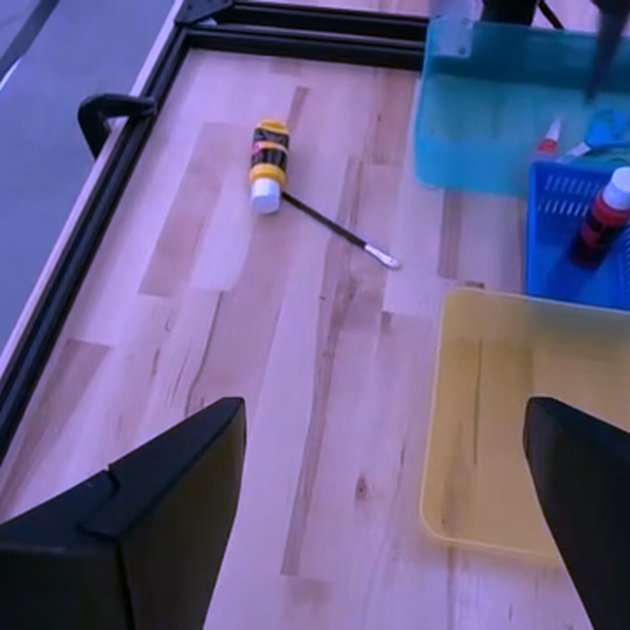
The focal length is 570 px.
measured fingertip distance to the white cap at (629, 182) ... 41.7 centimetres.
